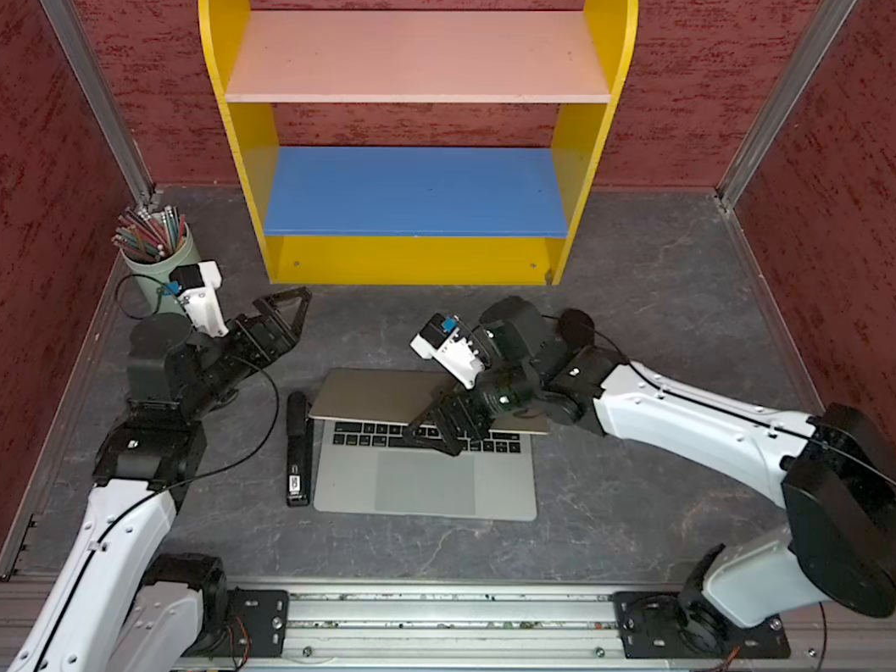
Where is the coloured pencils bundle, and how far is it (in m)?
(152, 235), 0.985 m
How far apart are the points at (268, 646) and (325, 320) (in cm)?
46.9
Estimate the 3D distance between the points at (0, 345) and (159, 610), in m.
0.453
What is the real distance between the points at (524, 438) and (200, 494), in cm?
46.6
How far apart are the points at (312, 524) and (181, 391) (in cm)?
35.4
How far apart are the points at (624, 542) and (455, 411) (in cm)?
33.1
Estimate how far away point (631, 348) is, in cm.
101.1
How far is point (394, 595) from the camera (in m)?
0.789
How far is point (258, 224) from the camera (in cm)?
96.5
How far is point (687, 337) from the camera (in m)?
1.031
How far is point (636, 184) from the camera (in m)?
1.262
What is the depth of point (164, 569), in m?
0.664
